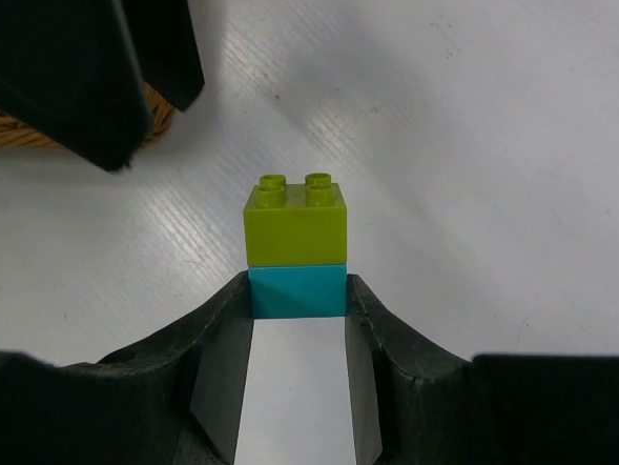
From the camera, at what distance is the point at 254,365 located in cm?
26.5

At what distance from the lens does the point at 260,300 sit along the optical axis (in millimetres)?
136

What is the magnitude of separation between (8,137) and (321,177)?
0.18 m

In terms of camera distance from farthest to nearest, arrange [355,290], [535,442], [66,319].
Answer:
[66,319] > [355,290] > [535,442]

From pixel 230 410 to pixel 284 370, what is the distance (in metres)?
0.16

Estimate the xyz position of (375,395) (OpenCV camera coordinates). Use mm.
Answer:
(11, 26, 66)

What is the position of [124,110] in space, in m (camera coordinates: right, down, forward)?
(-0.031, -0.021, 0.070)

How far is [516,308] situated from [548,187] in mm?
78

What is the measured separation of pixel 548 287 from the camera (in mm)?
252

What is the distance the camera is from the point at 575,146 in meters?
0.25

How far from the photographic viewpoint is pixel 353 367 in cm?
10.7

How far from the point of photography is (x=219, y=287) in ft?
0.88

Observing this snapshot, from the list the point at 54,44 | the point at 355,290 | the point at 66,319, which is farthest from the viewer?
the point at 66,319

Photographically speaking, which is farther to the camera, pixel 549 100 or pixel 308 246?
pixel 549 100

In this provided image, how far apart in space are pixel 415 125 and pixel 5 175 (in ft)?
0.91

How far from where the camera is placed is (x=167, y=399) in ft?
0.21

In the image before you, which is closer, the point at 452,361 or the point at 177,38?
the point at 452,361

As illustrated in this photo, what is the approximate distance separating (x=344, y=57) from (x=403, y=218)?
0.11 meters

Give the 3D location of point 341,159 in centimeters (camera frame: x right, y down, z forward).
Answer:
(2.0, -4.6, 26.3)

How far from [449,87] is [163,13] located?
0.608ft

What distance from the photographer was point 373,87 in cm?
26.2

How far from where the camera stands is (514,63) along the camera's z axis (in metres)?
0.26
